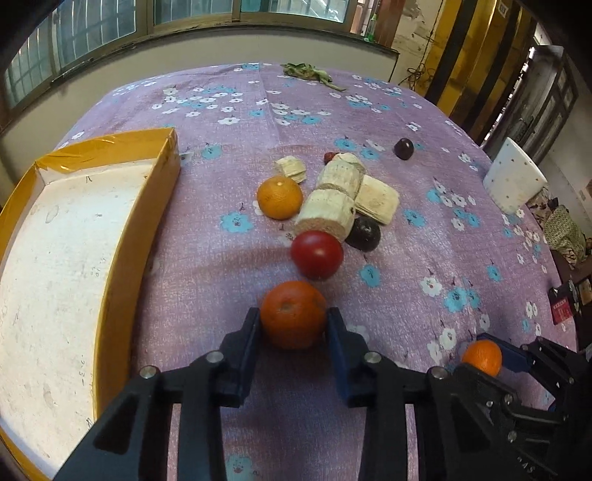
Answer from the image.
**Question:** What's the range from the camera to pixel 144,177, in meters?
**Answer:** Close to 0.174m.

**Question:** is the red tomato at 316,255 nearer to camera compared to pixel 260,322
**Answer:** No.

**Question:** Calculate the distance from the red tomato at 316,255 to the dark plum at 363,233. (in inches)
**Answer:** approx 1.7in

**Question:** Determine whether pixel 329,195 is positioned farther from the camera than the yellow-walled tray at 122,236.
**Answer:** Yes.

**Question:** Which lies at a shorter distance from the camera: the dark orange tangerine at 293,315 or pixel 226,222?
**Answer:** Pretty sure it's the dark orange tangerine at 293,315.

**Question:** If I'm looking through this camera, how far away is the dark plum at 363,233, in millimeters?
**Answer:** Estimated at 152mm.

